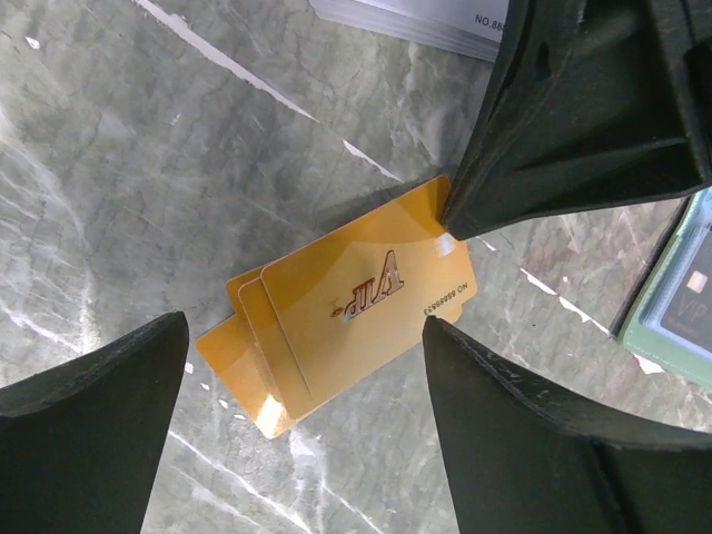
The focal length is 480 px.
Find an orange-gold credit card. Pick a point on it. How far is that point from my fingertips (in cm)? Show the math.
Where the fingertips would meet: at (303, 326), depth ≈ 14.9 cm
Orange-gold credit card: at (355, 288), depth ≈ 18.5 cm
Ahead = object depth − fingertip depth = 18.5 − 14.9 = 3.6 cm
Right of the fingertips ≈ 1.8 cm
Down from the fingertips ≈ -1.0 cm
Total distance = √(ahead² + right² + down²) = √(3.6² + 1.8² + (-1.0)²) = 4.1 cm
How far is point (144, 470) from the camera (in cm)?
11.7
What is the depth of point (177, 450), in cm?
18.6
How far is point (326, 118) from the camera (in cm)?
17.0
